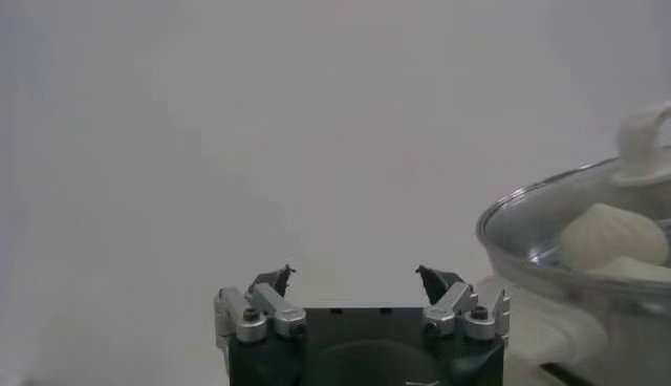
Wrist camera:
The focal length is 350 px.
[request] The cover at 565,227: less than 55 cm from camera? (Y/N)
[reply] Y
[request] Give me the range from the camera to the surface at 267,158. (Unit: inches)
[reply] 20.0 in
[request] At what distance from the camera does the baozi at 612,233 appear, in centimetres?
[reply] 29.0 cm
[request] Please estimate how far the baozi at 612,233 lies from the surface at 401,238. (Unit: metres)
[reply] 0.293 m
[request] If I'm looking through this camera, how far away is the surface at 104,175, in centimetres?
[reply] 48.0 cm
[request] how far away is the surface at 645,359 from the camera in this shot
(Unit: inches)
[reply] 6.3 in
